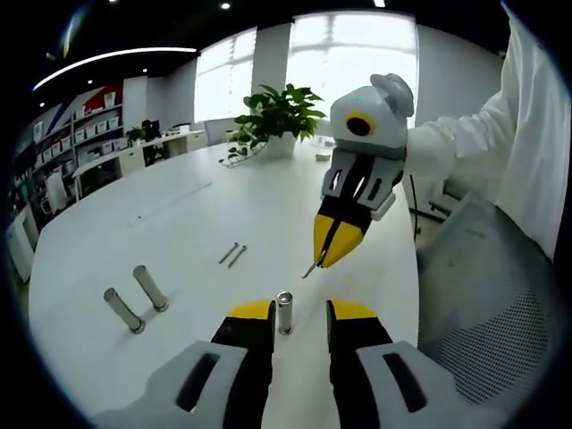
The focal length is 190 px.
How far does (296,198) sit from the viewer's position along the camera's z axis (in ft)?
1.555

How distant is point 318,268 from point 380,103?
0.228 m

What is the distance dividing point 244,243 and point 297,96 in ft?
2.373

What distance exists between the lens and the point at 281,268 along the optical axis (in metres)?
0.268

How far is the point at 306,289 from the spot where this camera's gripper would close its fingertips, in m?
0.128

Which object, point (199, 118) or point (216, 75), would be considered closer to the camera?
point (216, 75)

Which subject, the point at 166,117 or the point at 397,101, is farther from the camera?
the point at 166,117

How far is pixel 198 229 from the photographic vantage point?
1.098 feet

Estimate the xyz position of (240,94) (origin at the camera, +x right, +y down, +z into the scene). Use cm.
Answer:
(-100.4, -218.6, 272.3)

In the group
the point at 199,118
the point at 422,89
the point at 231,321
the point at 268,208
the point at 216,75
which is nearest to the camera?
the point at 231,321

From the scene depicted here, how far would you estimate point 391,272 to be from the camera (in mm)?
268

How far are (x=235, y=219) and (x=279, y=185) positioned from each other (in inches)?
8.27

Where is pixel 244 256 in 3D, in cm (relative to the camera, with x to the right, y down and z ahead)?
(-8.3, 6.1, 28.3)

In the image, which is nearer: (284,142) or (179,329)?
(179,329)

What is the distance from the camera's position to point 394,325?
18.6 centimetres

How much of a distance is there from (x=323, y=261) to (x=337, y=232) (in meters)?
0.030

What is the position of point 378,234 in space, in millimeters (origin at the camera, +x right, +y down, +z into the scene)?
(163, 33, 357)

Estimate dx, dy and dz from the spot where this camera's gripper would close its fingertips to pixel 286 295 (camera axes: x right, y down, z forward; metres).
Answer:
(-0.013, 0.009, 0.041)

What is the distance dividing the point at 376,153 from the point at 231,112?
3.625m

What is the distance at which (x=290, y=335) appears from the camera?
0.178m

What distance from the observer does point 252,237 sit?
1.076 ft

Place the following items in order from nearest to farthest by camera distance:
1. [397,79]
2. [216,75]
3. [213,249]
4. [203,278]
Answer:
[397,79] → [203,278] → [213,249] → [216,75]

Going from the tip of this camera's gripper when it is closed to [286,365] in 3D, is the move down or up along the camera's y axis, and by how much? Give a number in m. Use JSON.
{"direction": "down", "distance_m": 0.088}

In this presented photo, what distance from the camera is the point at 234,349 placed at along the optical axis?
5.5 centimetres

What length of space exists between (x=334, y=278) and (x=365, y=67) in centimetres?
257.9

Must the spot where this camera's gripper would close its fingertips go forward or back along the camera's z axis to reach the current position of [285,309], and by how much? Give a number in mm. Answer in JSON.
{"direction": "forward", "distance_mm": 39}

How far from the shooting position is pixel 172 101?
347.3 cm
